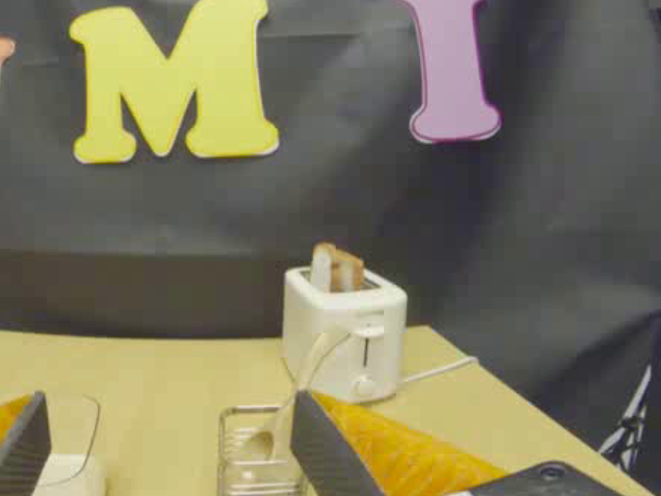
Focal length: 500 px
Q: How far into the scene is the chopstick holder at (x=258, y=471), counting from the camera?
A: Close to 32.9 centimetres.
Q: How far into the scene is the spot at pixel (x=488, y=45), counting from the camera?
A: Close to 72.3 centimetres.
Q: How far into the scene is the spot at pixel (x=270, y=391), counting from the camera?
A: Close to 64.1 centimetres.
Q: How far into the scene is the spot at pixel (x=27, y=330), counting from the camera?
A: Close to 80.2 centimetres.
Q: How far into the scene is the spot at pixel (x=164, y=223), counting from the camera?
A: Close to 76.9 centimetres.
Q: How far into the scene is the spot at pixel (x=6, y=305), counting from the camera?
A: Close to 78.2 centimetres.
